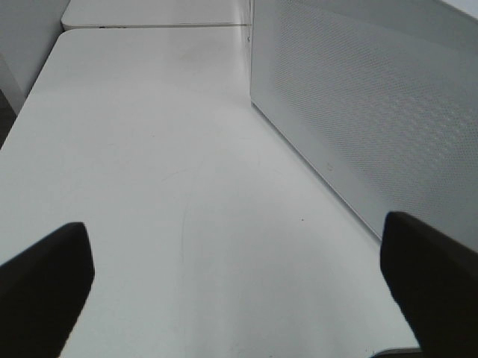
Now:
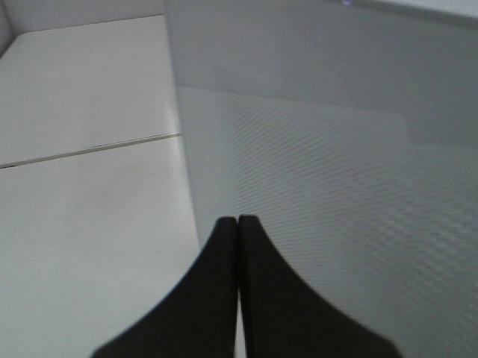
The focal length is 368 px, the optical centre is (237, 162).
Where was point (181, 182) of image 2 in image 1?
[239, 57]
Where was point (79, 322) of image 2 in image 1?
[173, 120]
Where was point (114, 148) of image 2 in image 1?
[194, 27]
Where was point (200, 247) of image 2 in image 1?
[247, 96]
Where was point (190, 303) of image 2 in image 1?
on the gripper
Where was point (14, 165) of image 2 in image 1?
[125, 27]
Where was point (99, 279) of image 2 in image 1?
[184, 102]
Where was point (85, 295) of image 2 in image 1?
[176, 108]
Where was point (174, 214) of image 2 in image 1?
[232, 76]
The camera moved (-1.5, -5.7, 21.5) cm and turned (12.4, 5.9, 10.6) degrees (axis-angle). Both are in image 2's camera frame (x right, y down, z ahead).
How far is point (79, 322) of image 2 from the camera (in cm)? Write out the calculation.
Match in image 1: (173, 120)
Lens distortion: small
Without the rotation = (173, 120) rotated by (-12.4, -5.9, -10.6) degrees = (134, 216)
Disparity in y = 216 - 322 = -106 px
Pixels from centre = 216 - 162 = 54 px
Depth = (focal length · move down - pixels from centre · move ahead) / disparity = (368 · (-5.7) - 54 · 21.5) / (-106) = (-2097.6 - 1161) / (-106) = -3258.6 / (-106) = 30.7 cm
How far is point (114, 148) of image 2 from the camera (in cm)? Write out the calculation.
Match in image 1: (194, 27)
Lens distortion: small
Without the rotation = (194, 27) rotated by (-12.4, -5.9, -10.6) degrees = (142, 123)
Disparity in x = 142 - 114 = 28 px
Pixels from centre = 142 - 237 = -95 px
Depth = (focal length · move right - pixels from centre · move ahead) / disparity = (368 · (-1.5) - (-95) · 21.5) / 28 = (-552 - (-2042.5)) / 28 = 1490.5 / 28 = 53.2 cm
